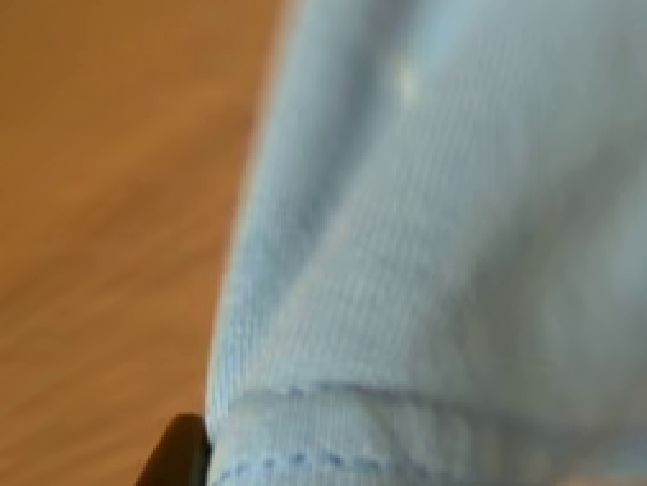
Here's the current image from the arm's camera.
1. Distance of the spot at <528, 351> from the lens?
Close to 164 mm.
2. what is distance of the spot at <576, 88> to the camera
Looks like 171 mm.
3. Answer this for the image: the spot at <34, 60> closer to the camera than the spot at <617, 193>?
No
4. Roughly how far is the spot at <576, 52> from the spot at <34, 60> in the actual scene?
It's about 174 mm.
